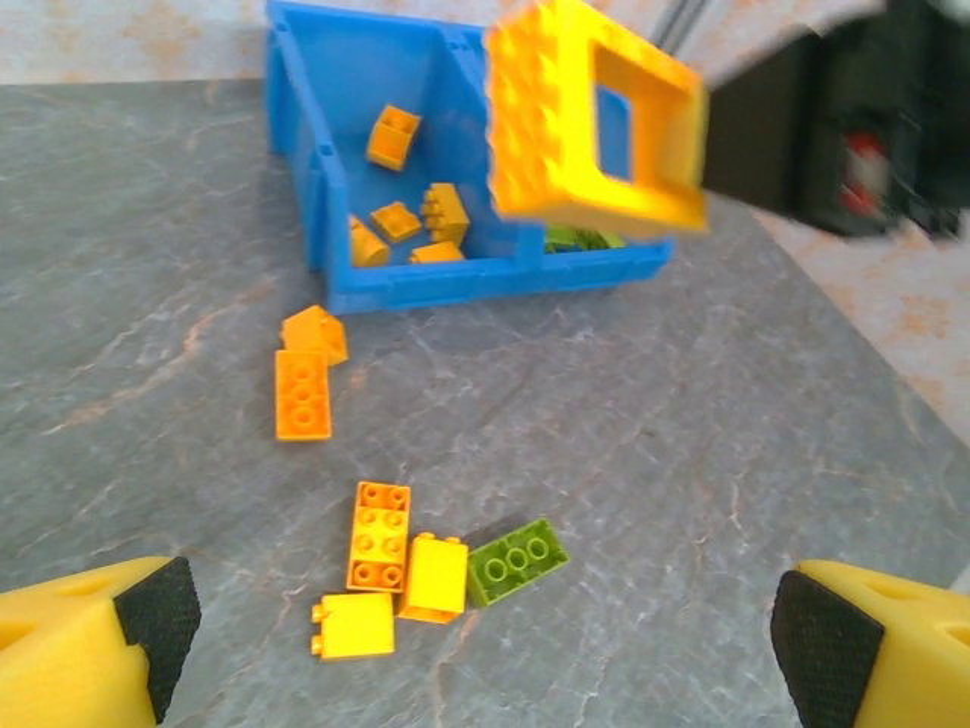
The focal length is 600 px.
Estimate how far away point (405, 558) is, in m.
0.36
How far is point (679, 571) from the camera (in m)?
0.42
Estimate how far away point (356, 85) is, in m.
0.52
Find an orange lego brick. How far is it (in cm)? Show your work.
Position in the image: (300, 387)
Edges: (276, 395), (328, 395)
Size in the image = 328 − 276 = 52 px
Real size ≈ 3.2 cm
Depth = focal length × real size / size in the image = 600 × 3.2 / 52 = 36.9 cm
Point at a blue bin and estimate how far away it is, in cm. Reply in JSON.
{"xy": [338, 64], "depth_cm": 50.2}
